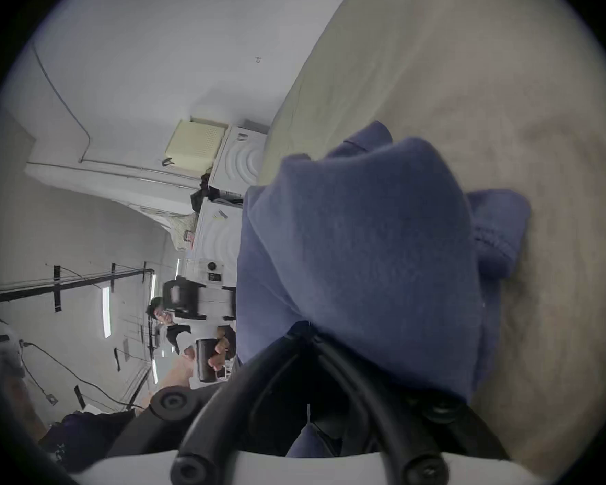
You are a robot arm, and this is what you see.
the spot at pixel column 186, row 203 depth value (m) = 1.93
the spot at pixel column 223, row 152 camera distance (m) = 1.27
z offset the spot at pixel column 145, row 264 from the spot at pixel column 213, row 281 (m) = 5.80
foreground pick, the spot at pixel column 264, row 128 vs the spot at pixel column 332, row 104 = spot at pixel column 332, row 104
lens-to-spot at pixel column 196, row 204 distance (m) = 1.33
true distance the spot at pixel column 264, row 128 to the spot at pixel column 196, row 204 (m) = 0.86
3D distance between the spot at pixel column 213, row 281 and the spot at pixel column 145, row 264 (m) = 8.48
